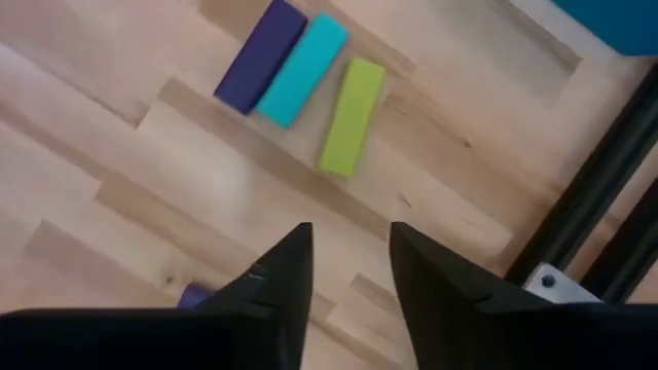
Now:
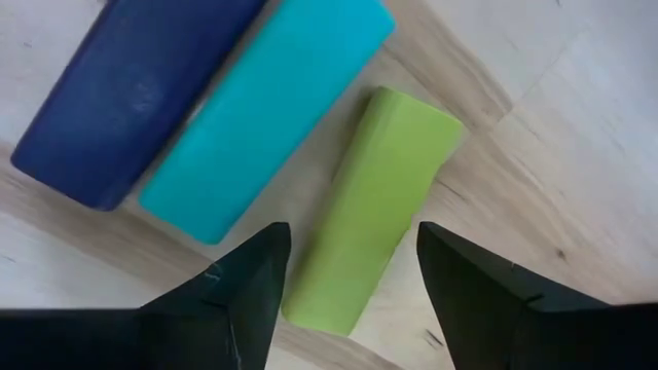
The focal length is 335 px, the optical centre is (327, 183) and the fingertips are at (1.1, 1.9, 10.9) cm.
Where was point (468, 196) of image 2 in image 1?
[406, 113]
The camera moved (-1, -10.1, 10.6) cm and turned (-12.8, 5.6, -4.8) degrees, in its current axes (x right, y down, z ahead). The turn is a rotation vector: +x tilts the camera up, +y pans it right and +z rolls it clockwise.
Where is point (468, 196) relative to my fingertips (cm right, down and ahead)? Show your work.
Match in image 1: (406, 113)
Lens distortion: small
With the camera's turn undone = (406, 113) rotated by (12.8, -5.6, 4.8) degrees = (386, 38)
Shift in y = 38 - 196 = -158 px
Pixels from centre = 38 - 183 = -145 px
Depth = (focal length * move down - pixels from centre * move ahead) / shift = (335 * (-10.1) - (-145) * 10.6) / (-158) = (-3383.5 - (-1537)) / (-158) = -1846.5 / (-158) = 11.7 cm
Right of the camera = (x - centre x) * depth / focal length = (468 - 327) * 11.7 / 335 = 4.9 cm
Down from the camera = (y - centre y) * depth / focal length = (196 - 183) * 11.7 / 335 = 0.5 cm
From the fingertips = (right, down, depth) - fingertips = (4.9, 0.5, 11.7) - (1.1, 1.9, 10.9) = (3.8, -1.4, 0.8) cm
Between the fingers? maybe
